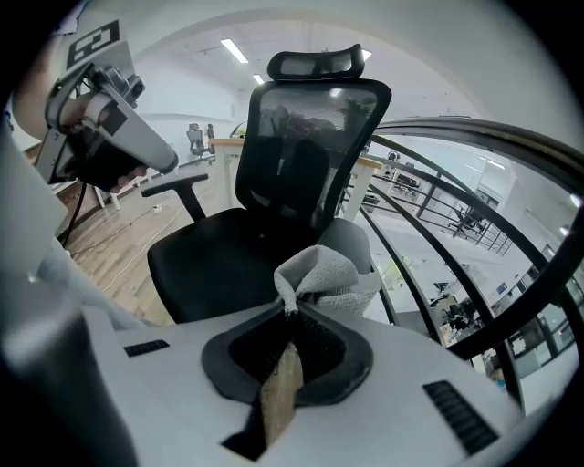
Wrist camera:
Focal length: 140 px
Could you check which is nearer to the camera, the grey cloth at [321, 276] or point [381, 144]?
the grey cloth at [321, 276]

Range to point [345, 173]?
36.8cm

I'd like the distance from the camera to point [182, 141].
269.3cm

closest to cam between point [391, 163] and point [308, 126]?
point [308, 126]

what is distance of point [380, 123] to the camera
61.5cm

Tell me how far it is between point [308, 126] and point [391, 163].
50.7cm

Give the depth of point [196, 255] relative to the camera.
35.7cm

